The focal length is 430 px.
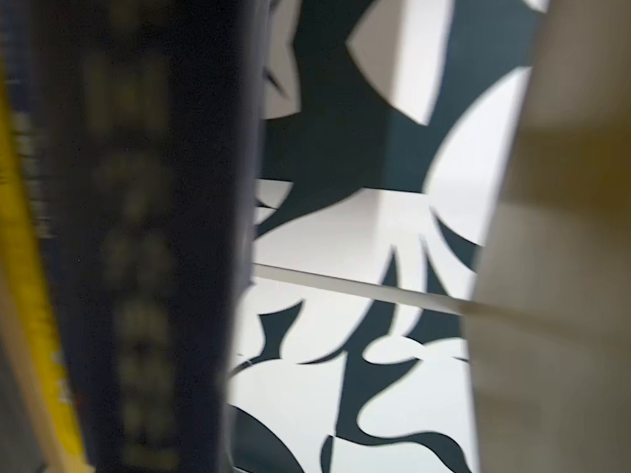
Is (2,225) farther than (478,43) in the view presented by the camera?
No

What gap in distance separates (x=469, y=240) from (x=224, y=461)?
38.0cm

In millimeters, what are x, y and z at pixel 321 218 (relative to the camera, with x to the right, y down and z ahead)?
(2, -17, 425)

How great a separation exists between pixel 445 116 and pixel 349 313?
210 mm

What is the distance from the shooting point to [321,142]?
38.3 cm

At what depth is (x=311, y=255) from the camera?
1.475 ft

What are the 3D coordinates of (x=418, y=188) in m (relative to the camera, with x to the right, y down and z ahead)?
(0.079, -0.039, 0.397)

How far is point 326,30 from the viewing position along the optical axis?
1.094 ft

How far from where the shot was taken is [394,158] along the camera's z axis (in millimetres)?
385

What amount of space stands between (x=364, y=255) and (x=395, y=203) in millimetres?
60

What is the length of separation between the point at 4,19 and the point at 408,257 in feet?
1.279

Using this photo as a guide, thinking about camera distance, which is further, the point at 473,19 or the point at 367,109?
the point at 367,109

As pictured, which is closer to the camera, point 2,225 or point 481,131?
point 2,225

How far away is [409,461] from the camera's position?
0.587 m

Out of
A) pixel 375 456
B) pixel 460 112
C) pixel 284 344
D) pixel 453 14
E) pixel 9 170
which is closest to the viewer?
pixel 9 170

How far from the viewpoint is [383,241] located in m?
0.430

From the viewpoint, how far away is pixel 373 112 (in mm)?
365

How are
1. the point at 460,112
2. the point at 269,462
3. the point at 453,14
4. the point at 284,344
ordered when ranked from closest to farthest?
1. the point at 453,14
2. the point at 460,112
3. the point at 284,344
4. the point at 269,462

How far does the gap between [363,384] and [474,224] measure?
22.0 cm

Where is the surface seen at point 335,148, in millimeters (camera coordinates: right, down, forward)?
(14, -71, 385)

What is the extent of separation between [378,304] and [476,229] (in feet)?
0.378

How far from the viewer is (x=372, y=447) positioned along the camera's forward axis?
589mm

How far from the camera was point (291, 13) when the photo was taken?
328 mm
